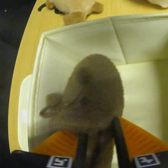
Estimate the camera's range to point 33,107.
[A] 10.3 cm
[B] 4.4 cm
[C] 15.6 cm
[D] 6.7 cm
C

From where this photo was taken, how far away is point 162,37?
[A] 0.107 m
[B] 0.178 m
B

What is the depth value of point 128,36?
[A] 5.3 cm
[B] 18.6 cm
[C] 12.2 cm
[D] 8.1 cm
B

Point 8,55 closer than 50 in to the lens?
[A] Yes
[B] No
A

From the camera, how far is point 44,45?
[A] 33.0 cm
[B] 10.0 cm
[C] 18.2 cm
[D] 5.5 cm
C

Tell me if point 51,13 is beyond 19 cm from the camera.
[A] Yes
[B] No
A

